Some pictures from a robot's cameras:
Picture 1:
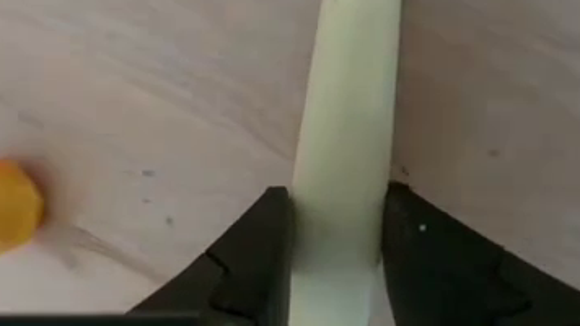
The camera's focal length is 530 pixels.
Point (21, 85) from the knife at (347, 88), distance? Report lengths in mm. 97 mm
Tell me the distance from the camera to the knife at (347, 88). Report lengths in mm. 95 mm
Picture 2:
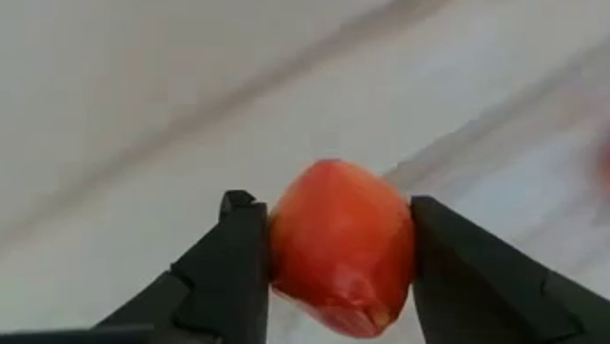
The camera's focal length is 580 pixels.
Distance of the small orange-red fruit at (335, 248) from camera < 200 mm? yes
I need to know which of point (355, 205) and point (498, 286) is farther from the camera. point (355, 205)
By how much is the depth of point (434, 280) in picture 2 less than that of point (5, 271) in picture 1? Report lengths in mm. 70 mm
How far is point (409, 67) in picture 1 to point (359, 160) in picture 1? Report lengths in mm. 26 mm
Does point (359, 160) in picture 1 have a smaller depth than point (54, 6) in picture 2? yes
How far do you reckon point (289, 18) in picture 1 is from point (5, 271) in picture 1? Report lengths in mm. 120 mm
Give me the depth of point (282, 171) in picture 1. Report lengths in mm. 125 mm
